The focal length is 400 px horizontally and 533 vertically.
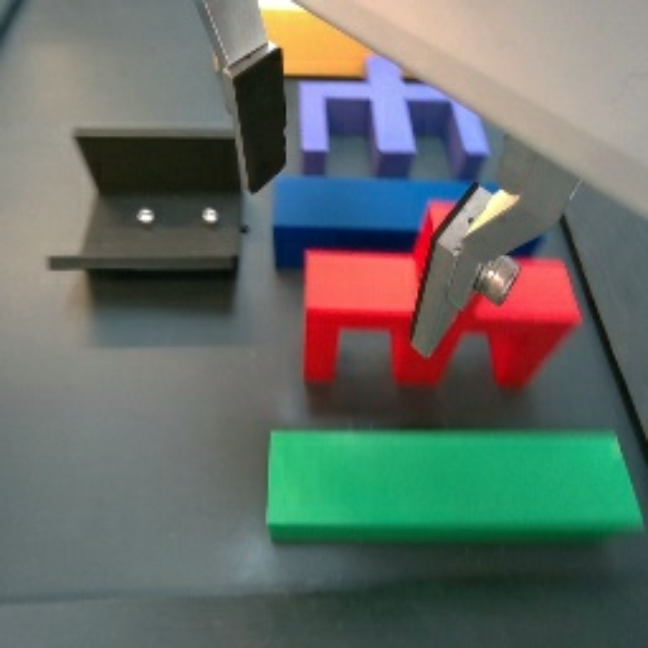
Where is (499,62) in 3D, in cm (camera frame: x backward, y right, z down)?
(-6.2, 2.9, -3.1)

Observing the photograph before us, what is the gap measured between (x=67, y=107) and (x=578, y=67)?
1.435 feet

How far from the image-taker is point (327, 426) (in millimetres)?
260

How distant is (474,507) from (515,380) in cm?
9.4

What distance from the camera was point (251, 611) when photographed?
0.201 meters

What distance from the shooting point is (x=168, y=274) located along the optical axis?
301 millimetres

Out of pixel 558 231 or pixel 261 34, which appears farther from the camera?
pixel 558 231

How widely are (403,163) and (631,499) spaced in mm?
232

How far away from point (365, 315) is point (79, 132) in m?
0.237

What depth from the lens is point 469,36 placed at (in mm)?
64

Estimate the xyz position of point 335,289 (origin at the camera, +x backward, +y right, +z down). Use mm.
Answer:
(-221, 10, -14)

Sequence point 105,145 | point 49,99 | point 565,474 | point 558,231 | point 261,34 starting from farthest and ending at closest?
point 49,99 > point 558,231 > point 105,145 > point 565,474 > point 261,34

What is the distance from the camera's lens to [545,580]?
0.743ft

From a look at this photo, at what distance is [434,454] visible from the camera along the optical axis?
0.217 meters

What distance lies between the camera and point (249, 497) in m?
0.240

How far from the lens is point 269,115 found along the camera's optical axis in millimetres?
161

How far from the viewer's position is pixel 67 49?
1.335 ft

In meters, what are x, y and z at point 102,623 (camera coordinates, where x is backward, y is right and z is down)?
(-0.194, -0.106, 0.112)

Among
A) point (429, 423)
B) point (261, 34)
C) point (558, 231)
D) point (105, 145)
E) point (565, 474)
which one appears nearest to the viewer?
point (261, 34)

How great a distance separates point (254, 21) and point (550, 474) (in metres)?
0.223

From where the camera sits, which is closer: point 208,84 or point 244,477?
point 244,477

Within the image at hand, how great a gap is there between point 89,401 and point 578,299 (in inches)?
14.32

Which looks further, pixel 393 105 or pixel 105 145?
pixel 393 105
